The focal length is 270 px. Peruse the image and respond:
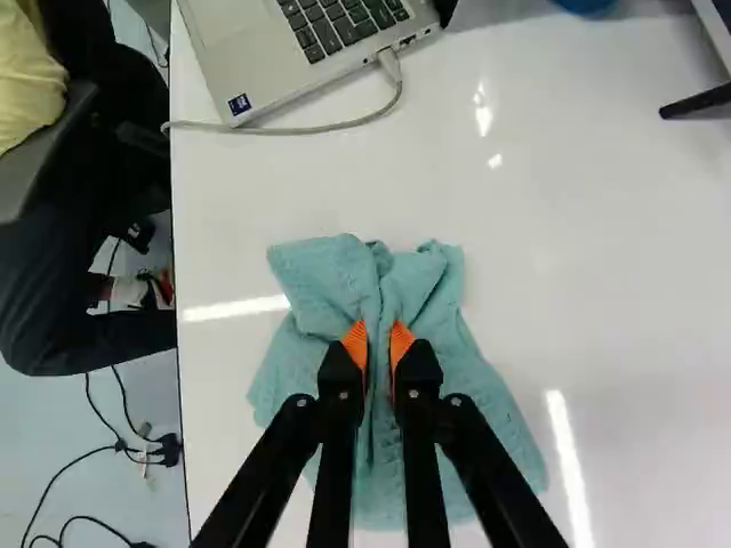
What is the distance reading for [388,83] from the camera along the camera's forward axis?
0.251 metres

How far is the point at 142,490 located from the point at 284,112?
141.2cm

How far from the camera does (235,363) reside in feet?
0.728

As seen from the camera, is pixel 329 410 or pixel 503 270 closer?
pixel 329 410

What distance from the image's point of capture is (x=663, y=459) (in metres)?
0.186

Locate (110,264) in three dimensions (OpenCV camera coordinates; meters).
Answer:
(-1.095, -0.084, 1.110)

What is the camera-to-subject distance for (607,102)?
23.2 cm

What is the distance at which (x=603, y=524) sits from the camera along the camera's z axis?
0.183 m

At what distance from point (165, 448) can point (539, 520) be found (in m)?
1.323

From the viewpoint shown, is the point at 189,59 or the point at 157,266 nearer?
the point at 189,59

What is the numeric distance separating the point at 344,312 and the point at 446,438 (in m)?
0.101

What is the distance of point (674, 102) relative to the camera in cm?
22.0

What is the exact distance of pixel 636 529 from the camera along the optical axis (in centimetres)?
18.0

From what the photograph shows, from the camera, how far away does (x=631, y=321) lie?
203 mm

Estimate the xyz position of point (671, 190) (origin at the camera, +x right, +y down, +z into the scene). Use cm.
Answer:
(24.2, -7.8, 21.6)

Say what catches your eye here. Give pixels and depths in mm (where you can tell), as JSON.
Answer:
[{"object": "white counter", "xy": [617, 285], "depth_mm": 208}, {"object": "green towel", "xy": [321, 281], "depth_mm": 199}, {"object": "cable", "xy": [326, 129]}]

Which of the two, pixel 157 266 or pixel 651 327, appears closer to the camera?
pixel 651 327

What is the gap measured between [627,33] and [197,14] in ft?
1.397
